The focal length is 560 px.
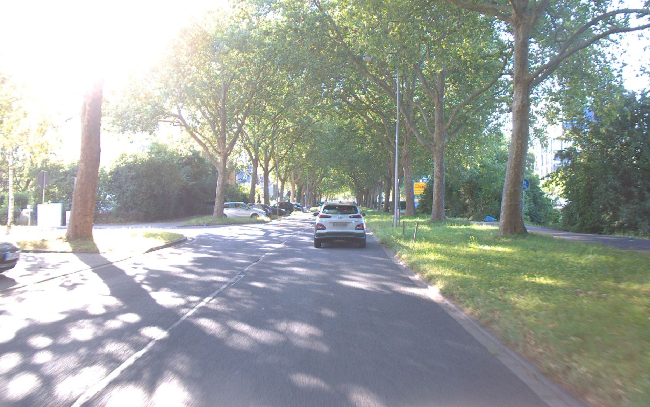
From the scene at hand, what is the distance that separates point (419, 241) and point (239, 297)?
1036 cm

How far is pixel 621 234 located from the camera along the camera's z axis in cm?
2060

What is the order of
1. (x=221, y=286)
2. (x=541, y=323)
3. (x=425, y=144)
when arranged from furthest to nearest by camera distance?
(x=425, y=144) > (x=221, y=286) > (x=541, y=323)

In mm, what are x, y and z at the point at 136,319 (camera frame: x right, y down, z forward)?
(-2437, 1431, 7341)

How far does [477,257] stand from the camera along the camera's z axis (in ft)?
42.7

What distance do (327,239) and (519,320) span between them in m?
12.8

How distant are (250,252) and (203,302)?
868 cm

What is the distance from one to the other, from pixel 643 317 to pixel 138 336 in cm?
572

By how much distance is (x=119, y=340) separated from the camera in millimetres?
6316

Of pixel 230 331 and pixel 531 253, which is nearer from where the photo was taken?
pixel 230 331

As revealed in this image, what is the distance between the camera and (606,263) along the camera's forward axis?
36.7ft

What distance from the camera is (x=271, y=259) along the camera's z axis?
14925 mm

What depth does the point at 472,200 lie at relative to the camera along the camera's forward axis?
4788cm

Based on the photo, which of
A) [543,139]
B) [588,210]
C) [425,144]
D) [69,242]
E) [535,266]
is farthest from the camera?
[543,139]

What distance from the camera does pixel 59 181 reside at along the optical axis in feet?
133

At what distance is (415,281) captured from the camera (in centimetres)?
1115

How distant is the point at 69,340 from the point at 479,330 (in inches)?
186

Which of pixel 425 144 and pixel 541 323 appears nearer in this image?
pixel 541 323

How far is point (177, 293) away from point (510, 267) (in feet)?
21.4

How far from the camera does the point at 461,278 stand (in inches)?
395

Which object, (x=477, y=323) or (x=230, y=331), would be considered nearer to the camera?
(x=230, y=331)

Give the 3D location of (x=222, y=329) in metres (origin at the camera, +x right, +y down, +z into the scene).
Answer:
(-1.23, 1.43, 6.79)

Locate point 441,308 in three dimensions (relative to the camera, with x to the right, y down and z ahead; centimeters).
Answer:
(172, 147, 828)
